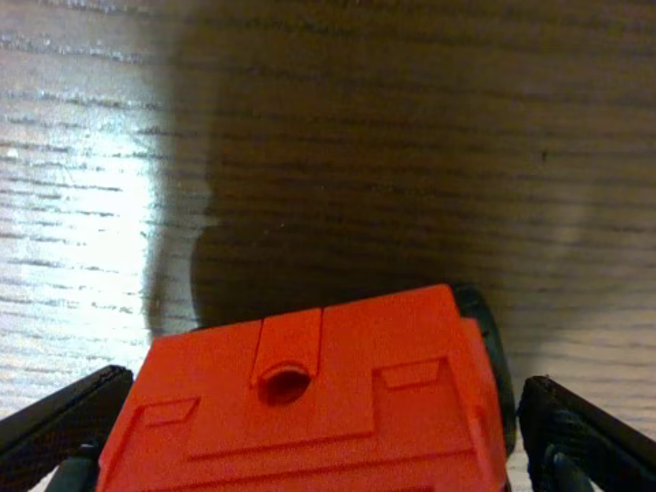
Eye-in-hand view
**Question:** Would you say the spot at pixel <261, 372> sits under 5 inches away from the camera?
1: Yes
2: No
**Answer:** 1: Yes

**Question:** What's the depth to the spot at pixel <79, 331>?
1: 4.1 inches
2: 2.6 inches
**Answer:** 1: 4.1 inches

**Question:** Tell me how far it is between the spot at pixel <416, 86> and the spot at pixel <454, 269>.
1: 6.4 inches
2: 1.5 inches
3: 3.1 inches
**Answer:** 2: 1.5 inches

**Question:** I'm wondering how far the spot at pixel <261, 372> is from the spot at pixel <85, 254>.
1: 5.7 inches
2: 1.9 inches
3: 3.3 inches
**Answer:** 2: 1.9 inches

